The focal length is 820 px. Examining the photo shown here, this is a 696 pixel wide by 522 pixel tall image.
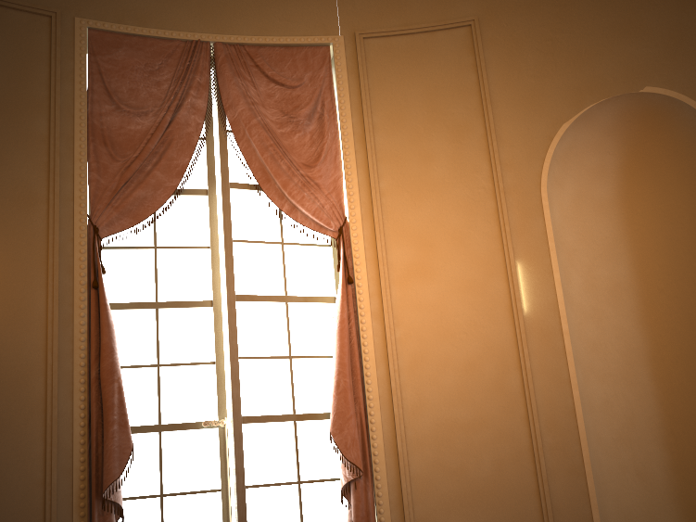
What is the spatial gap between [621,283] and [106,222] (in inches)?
107

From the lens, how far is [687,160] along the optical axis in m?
4.35

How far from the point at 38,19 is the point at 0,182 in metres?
0.91

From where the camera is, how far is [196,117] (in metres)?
4.38

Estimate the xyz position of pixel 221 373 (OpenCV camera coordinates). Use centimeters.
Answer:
(-64, 57, 419)

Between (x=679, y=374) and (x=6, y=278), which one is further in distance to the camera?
(x=679, y=374)

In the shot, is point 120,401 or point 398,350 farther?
point 398,350

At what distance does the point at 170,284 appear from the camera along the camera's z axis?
4.29 meters

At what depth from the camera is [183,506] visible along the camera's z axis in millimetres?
3972

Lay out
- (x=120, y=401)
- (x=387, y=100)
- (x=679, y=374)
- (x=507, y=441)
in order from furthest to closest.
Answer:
(x=387, y=100), (x=679, y=374), (x=507, y=441), (x=120, y=401)

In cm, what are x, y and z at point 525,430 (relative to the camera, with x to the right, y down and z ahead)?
(87, 83, 397)

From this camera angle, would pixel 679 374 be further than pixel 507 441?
Yes

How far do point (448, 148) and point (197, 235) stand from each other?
142cm

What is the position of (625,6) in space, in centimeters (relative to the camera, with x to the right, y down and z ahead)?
(148, -136, 437)

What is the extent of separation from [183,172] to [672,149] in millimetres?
2615

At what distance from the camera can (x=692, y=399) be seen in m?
4.19

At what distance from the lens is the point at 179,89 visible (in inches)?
173

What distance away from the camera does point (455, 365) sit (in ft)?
13.5

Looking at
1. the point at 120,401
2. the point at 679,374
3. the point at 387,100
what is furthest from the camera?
the point at 387,100

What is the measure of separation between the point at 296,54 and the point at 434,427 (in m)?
2.19

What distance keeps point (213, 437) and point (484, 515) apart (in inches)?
54.3

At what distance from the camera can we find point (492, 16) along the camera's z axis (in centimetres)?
461

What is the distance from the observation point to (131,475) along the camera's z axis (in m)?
3.96
